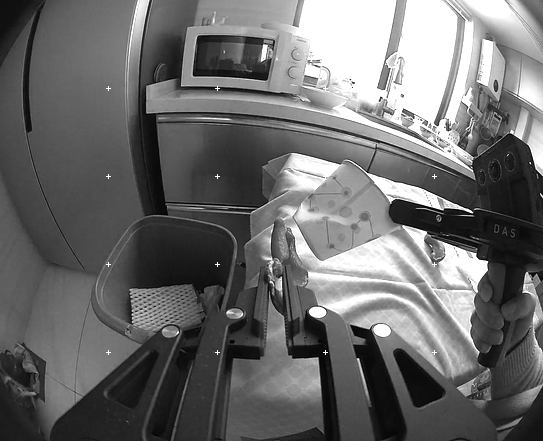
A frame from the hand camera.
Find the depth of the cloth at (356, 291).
Its depth is about 205 mm.
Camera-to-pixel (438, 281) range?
Roughly 231 mm.
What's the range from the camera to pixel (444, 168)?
The camera is 728 mm from pixel (444, 168).
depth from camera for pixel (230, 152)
Roughly 595 mm from the viewpoint.
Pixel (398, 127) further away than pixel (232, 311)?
Yes
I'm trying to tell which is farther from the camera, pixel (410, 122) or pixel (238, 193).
That would be pixel (410, 122).
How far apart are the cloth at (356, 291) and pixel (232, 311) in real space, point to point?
Somewhere around 168 mm.
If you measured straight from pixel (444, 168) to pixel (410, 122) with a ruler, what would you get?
Somewhere around 549 mm.
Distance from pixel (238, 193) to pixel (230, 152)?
Somewhere around 149 mm.
